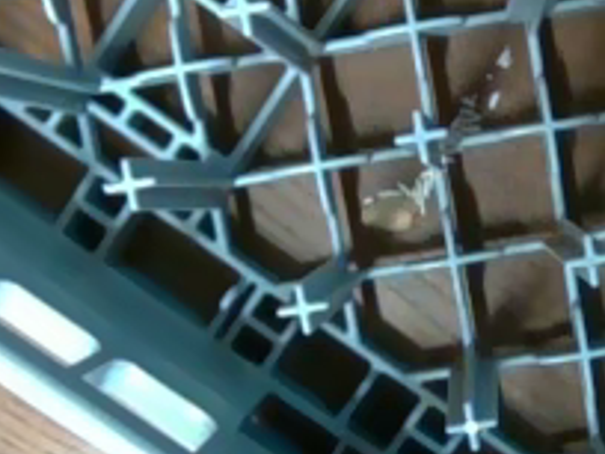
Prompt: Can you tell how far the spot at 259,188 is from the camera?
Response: 0.342 meters

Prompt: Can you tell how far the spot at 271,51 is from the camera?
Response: 0.318 meters

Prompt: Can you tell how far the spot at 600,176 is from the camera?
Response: 0.320 meters

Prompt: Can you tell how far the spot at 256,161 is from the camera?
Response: 0.339 meters

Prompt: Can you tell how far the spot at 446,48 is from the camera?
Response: 0.328 meters

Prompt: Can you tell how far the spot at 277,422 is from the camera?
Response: 0.314 meters

